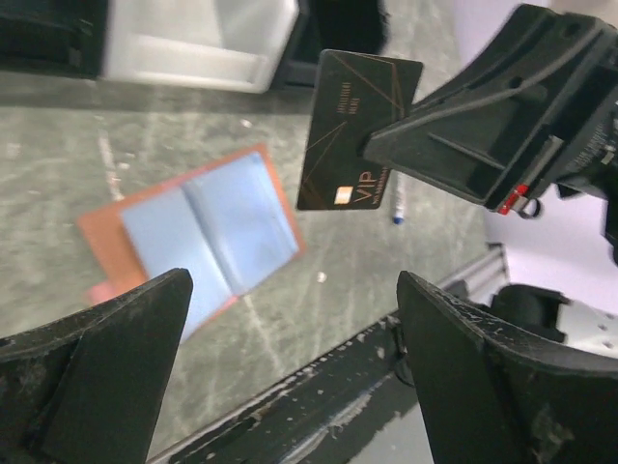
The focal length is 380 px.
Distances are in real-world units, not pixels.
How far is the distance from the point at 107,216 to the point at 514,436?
242 mm

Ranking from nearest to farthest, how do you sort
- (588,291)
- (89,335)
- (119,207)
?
1. (89,335)
2. (119,207)
3. (588,291)

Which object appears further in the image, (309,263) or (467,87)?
(309,263)

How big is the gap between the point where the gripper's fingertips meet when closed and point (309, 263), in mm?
214

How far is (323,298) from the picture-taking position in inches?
14.66

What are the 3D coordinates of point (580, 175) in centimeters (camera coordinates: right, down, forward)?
(16.8, -3.6, 23.0)

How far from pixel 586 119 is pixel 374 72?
4.38 inches

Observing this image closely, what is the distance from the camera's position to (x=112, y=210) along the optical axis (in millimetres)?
241

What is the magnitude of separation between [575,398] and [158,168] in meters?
0.266

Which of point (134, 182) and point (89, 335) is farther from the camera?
point (134, 182)

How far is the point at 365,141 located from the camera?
198 mm

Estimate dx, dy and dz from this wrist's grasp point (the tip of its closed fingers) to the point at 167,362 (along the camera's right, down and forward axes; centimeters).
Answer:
(-4.8, 2.4, -2.4)

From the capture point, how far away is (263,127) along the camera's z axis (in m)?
0.334

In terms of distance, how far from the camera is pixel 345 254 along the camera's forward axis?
400 millimetres

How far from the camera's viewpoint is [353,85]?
0.180 metres

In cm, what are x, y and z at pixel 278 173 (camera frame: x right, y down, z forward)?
(-2.7, -5.5, 34.3)

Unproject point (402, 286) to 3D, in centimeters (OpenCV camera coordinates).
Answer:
(3.6, 2.0, 14.3)

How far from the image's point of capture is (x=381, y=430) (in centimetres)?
41.7

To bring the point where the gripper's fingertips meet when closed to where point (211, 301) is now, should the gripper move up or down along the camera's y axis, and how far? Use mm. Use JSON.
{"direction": "down", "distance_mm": 30}

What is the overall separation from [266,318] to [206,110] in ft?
0.578

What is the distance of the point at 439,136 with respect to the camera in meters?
0.201

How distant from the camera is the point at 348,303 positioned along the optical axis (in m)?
0.397

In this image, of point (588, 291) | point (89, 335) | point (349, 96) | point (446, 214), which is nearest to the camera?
point (89, 335)

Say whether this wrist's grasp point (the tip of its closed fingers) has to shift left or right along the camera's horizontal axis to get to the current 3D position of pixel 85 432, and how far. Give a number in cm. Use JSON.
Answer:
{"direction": "left", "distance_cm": 4.8}

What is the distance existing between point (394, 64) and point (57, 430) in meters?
0.183

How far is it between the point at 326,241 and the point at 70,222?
0.737ft

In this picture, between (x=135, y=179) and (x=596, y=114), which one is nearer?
(x=596, y=114)
